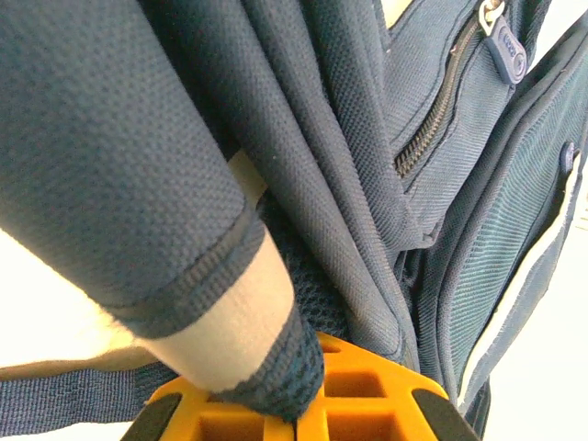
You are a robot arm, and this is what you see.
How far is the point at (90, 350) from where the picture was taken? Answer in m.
Depth: 0.148 metres.
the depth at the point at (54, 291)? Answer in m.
The camera is 0.132 metres from the point at (54, 291).
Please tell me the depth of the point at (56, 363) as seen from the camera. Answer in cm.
About 14.1 centimetres.
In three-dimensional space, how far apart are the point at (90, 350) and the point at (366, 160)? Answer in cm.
Around 13.5 centimetres, point to point.
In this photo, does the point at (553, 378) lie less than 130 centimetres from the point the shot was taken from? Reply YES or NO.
YES
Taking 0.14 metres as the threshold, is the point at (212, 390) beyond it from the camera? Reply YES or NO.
NO
